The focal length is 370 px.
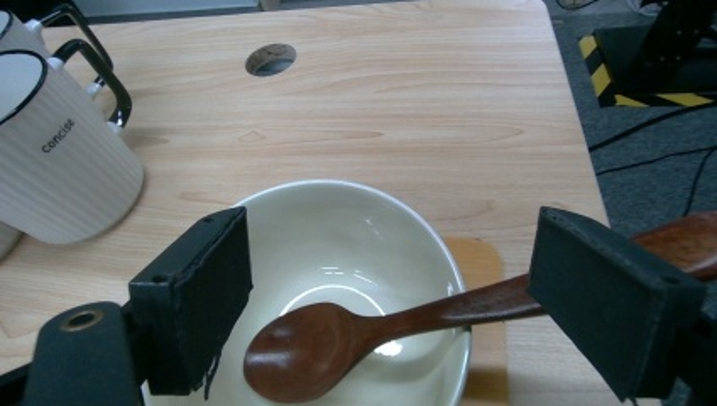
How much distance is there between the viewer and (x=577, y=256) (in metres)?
0.08

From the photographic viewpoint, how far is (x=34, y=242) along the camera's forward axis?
26.1 centimetres

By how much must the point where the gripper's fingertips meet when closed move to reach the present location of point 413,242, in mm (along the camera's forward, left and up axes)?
(44, -15, -10)

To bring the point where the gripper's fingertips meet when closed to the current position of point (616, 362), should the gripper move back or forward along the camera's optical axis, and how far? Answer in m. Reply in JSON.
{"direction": "back", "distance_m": 0.044}

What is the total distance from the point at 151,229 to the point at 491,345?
227 millimetres

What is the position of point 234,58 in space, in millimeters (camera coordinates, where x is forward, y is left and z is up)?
(353, 119, 139)

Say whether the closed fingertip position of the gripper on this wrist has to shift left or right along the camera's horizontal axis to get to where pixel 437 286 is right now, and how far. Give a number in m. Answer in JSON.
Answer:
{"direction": "right", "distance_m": 0.023}

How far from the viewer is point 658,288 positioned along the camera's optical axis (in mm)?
60

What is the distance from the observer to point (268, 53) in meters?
0.36

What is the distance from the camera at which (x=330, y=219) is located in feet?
0.58

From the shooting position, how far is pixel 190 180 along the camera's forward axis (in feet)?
0.90

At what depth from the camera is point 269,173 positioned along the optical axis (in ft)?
0.87

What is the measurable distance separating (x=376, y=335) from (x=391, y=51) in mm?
261

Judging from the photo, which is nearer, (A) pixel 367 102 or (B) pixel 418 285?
(B) pixel 418 285

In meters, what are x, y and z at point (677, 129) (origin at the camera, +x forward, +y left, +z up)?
(0.957, -0.840, 0.192)

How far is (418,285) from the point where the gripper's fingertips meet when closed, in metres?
0.06

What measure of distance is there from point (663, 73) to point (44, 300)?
1418mm

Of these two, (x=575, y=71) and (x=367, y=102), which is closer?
(x=367, y=102)

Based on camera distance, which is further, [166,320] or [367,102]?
[367,102]

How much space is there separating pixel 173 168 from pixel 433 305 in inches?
9.29

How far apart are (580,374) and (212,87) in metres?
0.34

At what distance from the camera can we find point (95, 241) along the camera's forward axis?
0.25 meters

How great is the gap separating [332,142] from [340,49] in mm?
115

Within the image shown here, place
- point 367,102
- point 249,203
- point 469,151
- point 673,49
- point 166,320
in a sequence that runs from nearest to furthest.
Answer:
point 166,320 < point 249,203 < point 469,151 < point 367,102 < point 673,49

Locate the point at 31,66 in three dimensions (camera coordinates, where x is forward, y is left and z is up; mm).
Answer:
(218, 195, 81)

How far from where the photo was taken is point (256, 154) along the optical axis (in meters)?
0.28

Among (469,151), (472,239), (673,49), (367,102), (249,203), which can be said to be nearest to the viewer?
(249,203)
